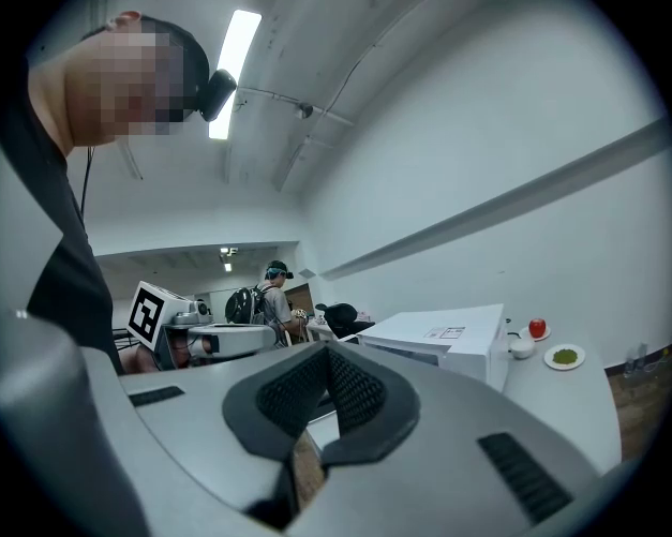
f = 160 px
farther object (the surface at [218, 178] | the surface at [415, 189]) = The surface at [218, 178]
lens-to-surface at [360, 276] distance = 7 feet
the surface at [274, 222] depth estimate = 9 feet
